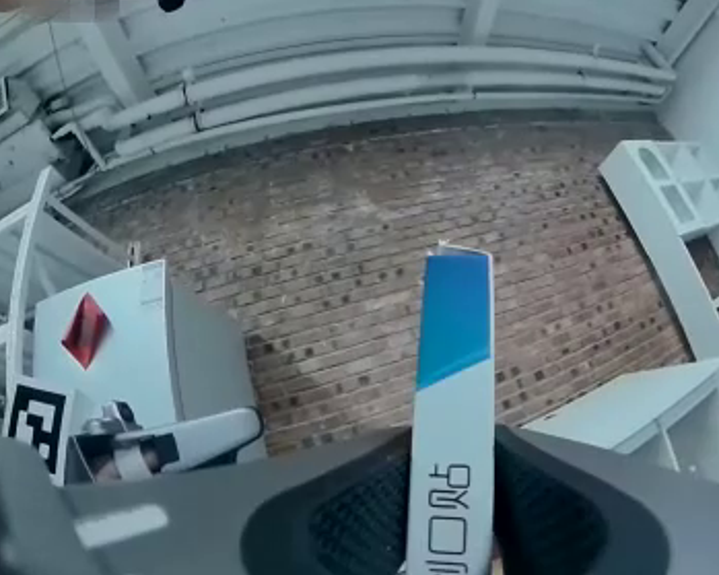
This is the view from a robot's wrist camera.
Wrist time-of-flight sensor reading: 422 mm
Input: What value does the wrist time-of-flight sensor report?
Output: 422 mm
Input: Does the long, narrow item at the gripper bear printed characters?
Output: Yes, it does.
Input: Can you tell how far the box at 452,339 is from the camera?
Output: 0.10 m
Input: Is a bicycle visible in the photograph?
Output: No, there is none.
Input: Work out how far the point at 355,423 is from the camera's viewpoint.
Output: 1.22 m
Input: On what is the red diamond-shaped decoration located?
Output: On the white, cabinet-like unit at the left.
